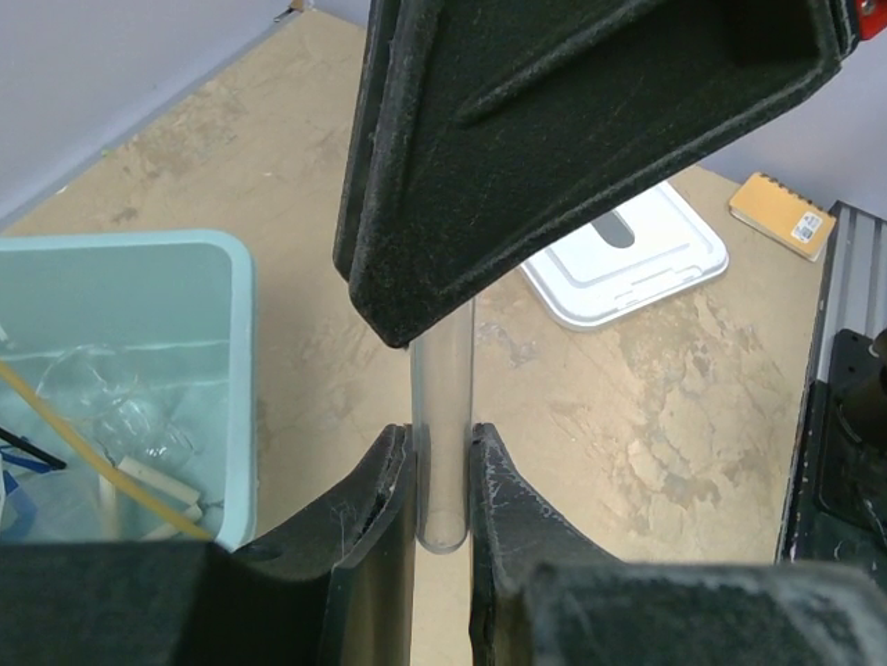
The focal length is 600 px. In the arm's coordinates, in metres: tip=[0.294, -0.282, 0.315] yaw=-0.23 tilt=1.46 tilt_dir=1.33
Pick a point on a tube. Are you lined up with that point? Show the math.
Tube: pixel (441, 347)
Going straight down, the gripper lands at: (446, 439)
Gap right in the image ≈ -0.003 m
Gap up in the image ≈ -0.004 m
Image right, in the arm's axes = (cos(yaw), sin(yaw)) = (cos(-0.23), sin(-0.23)) = (0.974, -0.228)
Image up, in the arm's axes = (-sin(yaw), cos(yaw)) = (0.228, 0.974)
Move = gap right · image right + gap up · image up = -0.003 · (0.974, -0.228) + (-0.004) · (0.228, 0.974) = (-0.004, -0.003) m
Target = tip + move = (0.294, -0.282) + (-0.004, -0.003) = (0.290, -0.285) m
Distance to move = √((-0.004)² + (-0.003)²) = 0.005 m
Lined up (within 0.02 m)? 0.005 < 0.02, so yes
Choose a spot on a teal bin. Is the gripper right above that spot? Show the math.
Teal bin: pixel (136, 292)
Going straight down, the gripper lands at: (446, 439)
Gap right in the image ≈ -0.195 m
Gap up in the image ≈ 0.184 m
Image right, in the arm's axes = (cos(yaw), sin(yaw)) = (cos(-0.23), sin(-0.23)) = (0.974, -0.228)
Image up, in the arm's axes = (-sin(yaw), cos(yaw)) = (0.228, 0.974)
Move = gap right · image right + gap up · image up = -0.195 · (0.974, -0.228) + 0.184 · (0.228, 0.974) = (-0.148, 0.224) m
Target = tip + move = (0.294, -0.282) + (-0.148, 0.224) = (0.146, -0.058) m
Distance to move = √((-0.148)² + 0.224²) = 0.268 m
Lined up (within 0.02 m)? 0.268 ≥ 0.02, so no
